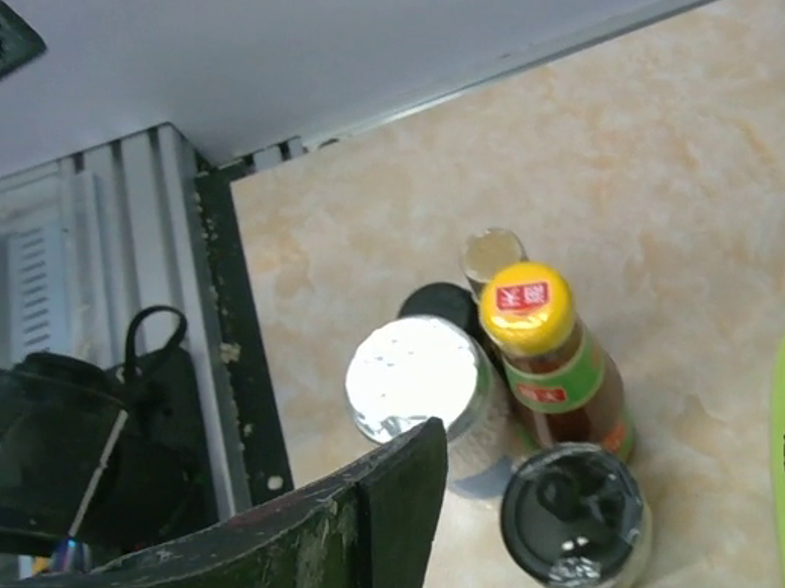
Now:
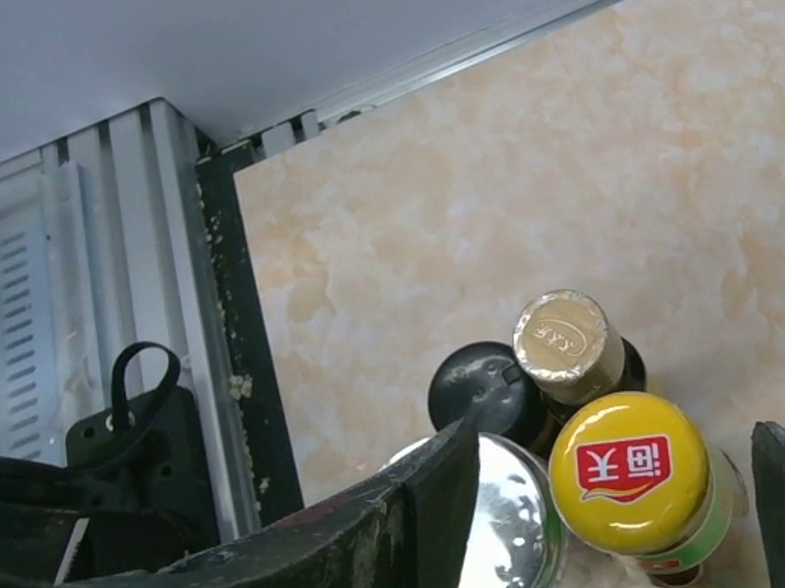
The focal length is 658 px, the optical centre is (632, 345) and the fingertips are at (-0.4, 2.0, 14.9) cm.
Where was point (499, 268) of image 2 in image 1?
[450, 257]
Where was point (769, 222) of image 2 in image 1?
[660, 224]
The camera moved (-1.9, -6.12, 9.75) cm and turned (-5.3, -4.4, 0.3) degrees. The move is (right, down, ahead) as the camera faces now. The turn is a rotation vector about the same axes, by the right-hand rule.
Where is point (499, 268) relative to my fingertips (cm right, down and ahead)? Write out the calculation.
Match in image 1: (450, 257)
Lens distortion: small
Corrected for the turn = (450, 257) rotated by (5.3, 4.4, -0.3) degrees = (500, 197)
Shift in y = 197 - 268 = -71 px
Pixels from centre = 197 - 345 = -148 px
Depth = (focal length * move down - pixels from centre * move ahead) / shift = (658 * (-6.12) - (-148) * 9.75) / (-71) = (-4026.96 - (-1443)) / (-71) = -2583.96 / (-71) = 36.4 cm
Right of the camera = (x - centre x) * depth / focal length = (499 - 632) * 36.4 / 658 = -7.4 cm
Down from the camera = (y - centre y) * depth / focal length = (268 - 345) * 36.4 / 658 = -4.3 cm
From the fingertips = (right, down, depth) - fingertips = (-7.4, -4.3, 36.4) - (-0.4, 2.0, 14.9) = (-7.0, -6.3, 21.5) cm
Between the fingers? no
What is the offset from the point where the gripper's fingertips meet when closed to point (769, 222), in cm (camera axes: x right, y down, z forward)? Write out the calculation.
Match in image 1: (660, 224)
Lens distortion: small
Corrected for the turn = (660, 224) rotated by (5.3, 4.4, -0.3) degrees = (711, 159)
Shift in y = 159 - 222 = -63 px
Pixels from centre = 159 - 345 = -186 px
Depth = (focal length * move down - pixels from centre * move ahead) / shift = (658 * (-6.12) - (-186) * 9.75) / (-63) = (-4026.96 - (-1813.5)) / (-63) = -2213.46 / (-63) = 35.1 cm
Right of the camera = (x - centre x) * depth / focal length = (769 - 632) * 35.1 / 658 = 7.3 cm
Down from the camera = (y - centre y) * depth / focal length = (222 - 345) * 35.1 / 658 = -6.6 cm
From the fingertips = (right, down, depth) - fingertips = (7.3, -6.6, 35.1) - (-0.4, 2.0, 14.9) = (7.7, -8.6, 20.2) cm
Between the fingers? no
